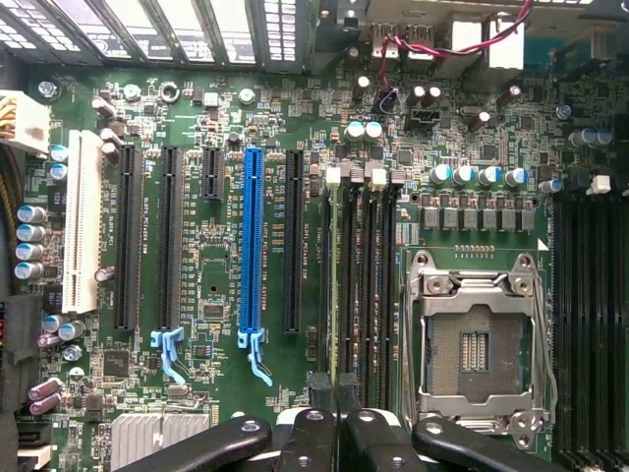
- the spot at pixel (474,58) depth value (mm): 185
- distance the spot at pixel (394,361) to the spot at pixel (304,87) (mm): 151
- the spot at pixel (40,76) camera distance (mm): 196
